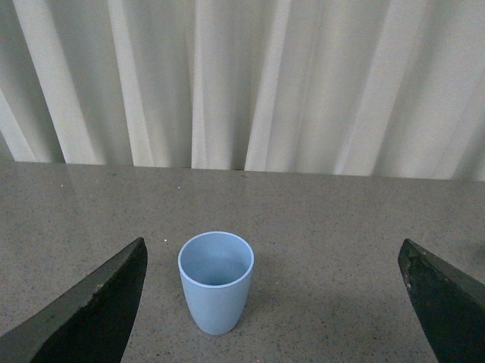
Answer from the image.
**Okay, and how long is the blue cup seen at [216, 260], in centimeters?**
11.5 centimeters.

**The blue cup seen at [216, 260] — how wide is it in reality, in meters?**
Approximately 0.068 meters.

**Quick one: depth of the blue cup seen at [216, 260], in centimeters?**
About 36.8 centimeters.

